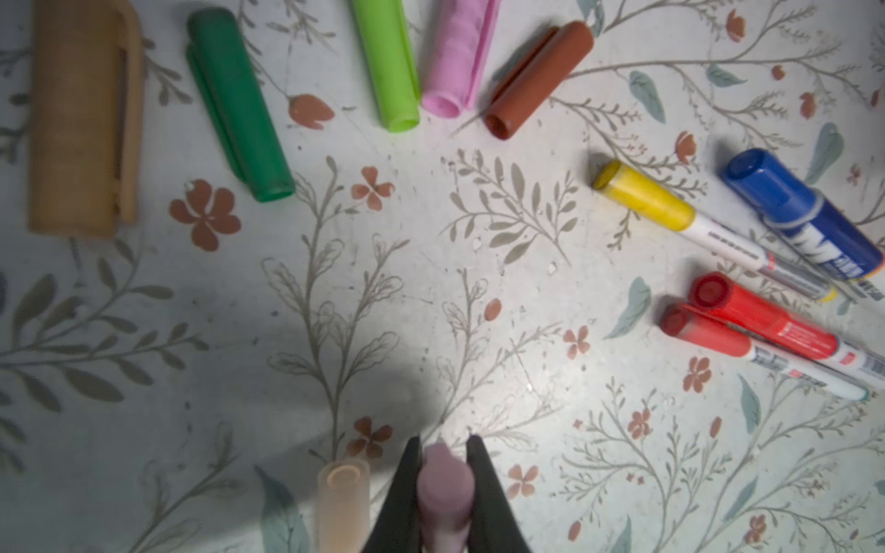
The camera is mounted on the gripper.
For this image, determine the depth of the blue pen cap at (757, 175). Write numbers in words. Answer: twelve centimetres
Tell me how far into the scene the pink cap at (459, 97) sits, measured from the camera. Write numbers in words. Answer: nine centimetres
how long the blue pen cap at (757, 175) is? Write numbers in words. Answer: four centimetres
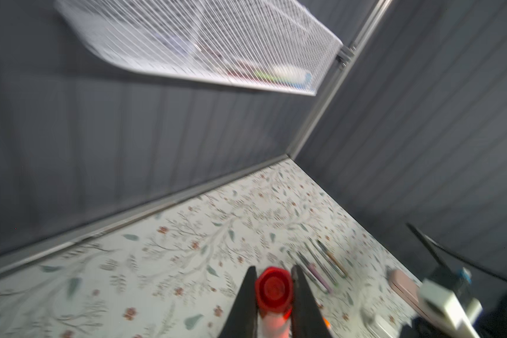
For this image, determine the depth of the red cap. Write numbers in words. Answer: eight centimetres
